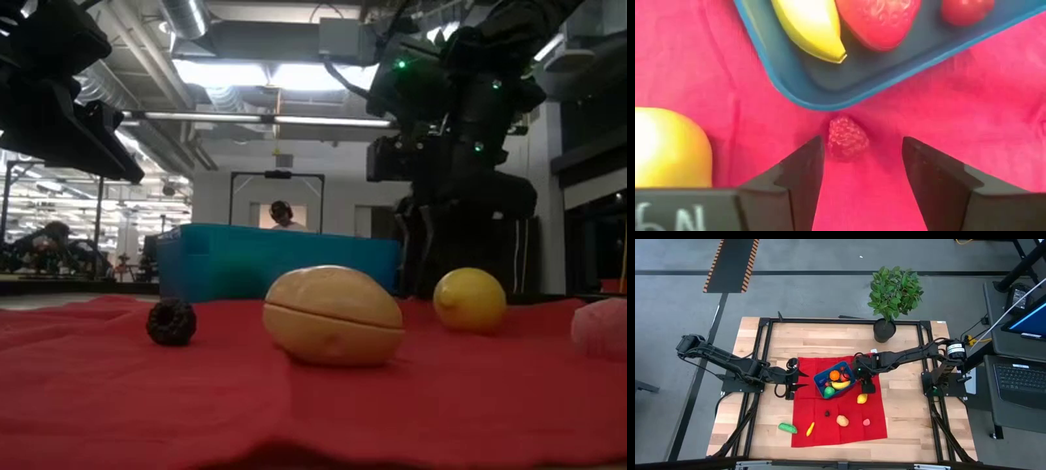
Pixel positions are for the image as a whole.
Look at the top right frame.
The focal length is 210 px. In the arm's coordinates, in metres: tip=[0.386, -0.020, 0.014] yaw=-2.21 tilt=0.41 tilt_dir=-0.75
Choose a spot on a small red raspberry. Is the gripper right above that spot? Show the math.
Small red raspberry: at (847, 136)
Where the gripper would land: (854, 145)
Offset right in the image: about -0.006 m
Offset up in the image: about 0.006 m
Image right, in the arm's axes = (cos(yaw), sin(yaw)) = (cos(-2.21), sin(-2.21)) = (-0.597, -0.803)
Image up, in the arm's axes = (-sin(yaw), cos(yaw)) = (0.803, -0.597)
Move = offset right * image right + offset up * image up = -0.006 * (-0.597, -0.803) + 0.006 * (0.803, -0.597) = (0.008, 0.001) m
New position = tip + move = (0.386, -0.020) + (0.008, 0.001) = (0.394, -0.019) m
Distance to move = sqrt(0.008^2 + 0.001^2) = 0.008 m
Lined up (within 0.02 m)? 0.008 < 0.02, so yes
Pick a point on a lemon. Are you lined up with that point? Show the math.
Lemon: at (667, 154)
Where the gripper would land: (854, 145)
Offset right in the image: about -0.092 m
Offset up in the image: about -0.001 m
Image right, in the arm's axes = (cos(yaw), sin(yaw)) = (cos(-2.21), sin(-2.21)) = (-0.597, -0.803)
Image up, in the arm's axes = (-sin(yaw), cos(yaw)) = (0.803, -0.597)
Move = offset right * image right + offset up * image up = -0.092 * (-0.597, -0.803) + (-0.001) * (0.803, -0.597) = (0.054, 0.074) m
New position = tip + move = (0.386, -0.020) + (0.054, 0.074) = (0.440, 0.054) m
Distance to move = sqrt(0.054^2 + 0.074^2) = 0.092 m
Lined up (within 0.02 m)? 0.092 >= 0.02, so no
